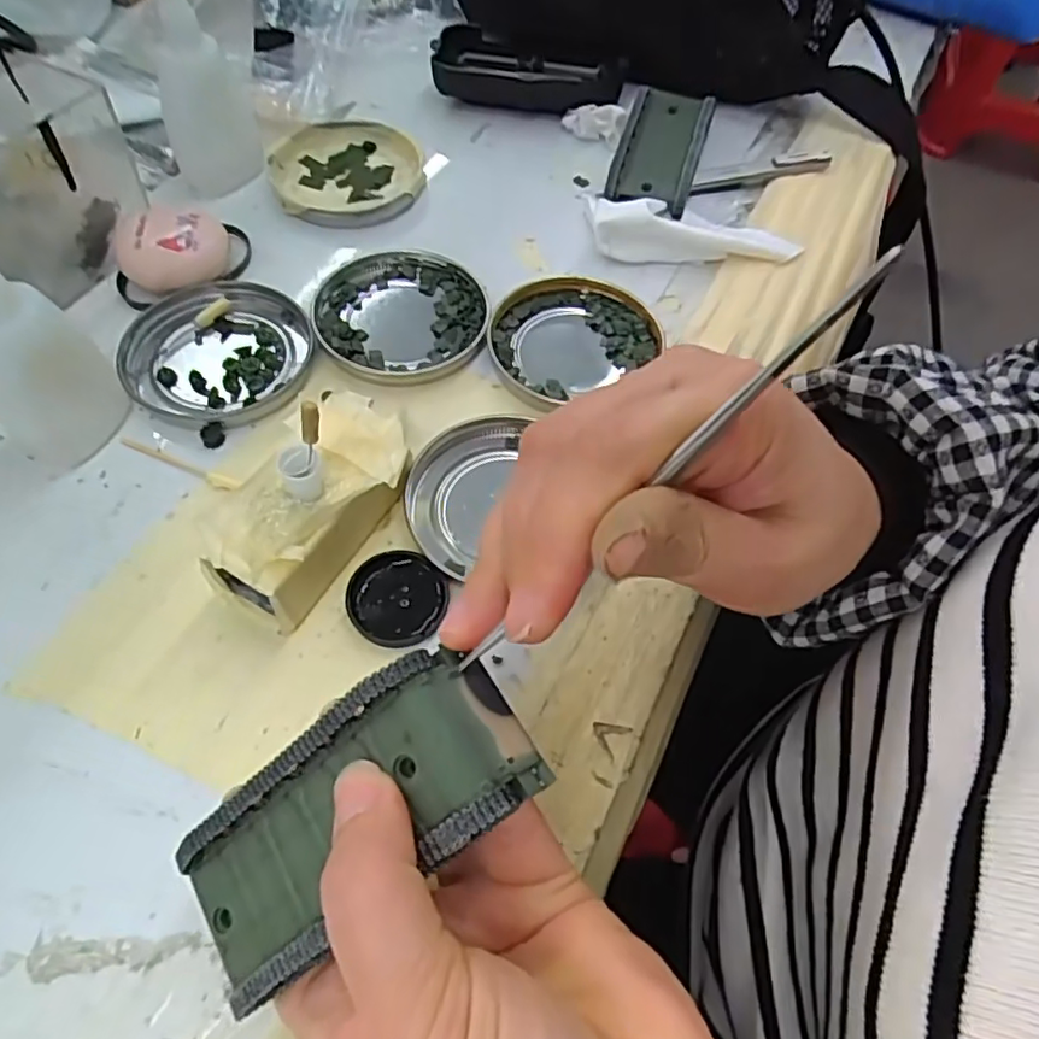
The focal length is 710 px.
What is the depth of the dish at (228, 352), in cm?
31.3
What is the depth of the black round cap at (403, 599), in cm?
25.9
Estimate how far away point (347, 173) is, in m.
0.377
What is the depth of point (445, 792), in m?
0.164
